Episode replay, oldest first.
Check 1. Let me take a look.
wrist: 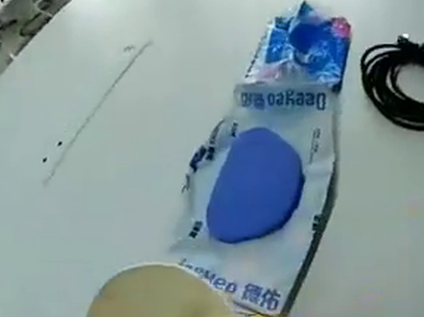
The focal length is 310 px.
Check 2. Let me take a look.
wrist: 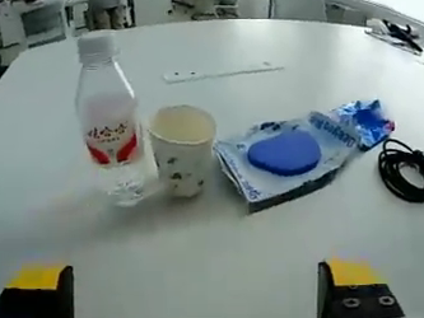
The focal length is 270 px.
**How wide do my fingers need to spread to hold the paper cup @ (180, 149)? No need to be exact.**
Measured across, the paper cup @ (180, 149) comes to 5 cm.

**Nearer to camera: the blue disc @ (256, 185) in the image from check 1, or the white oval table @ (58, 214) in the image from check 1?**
Of the blue disc @ (256, 185) in the image from check 1 and the white oval table @ (58, 214) in the image from check 1, nearest the camera position is the blue disc.

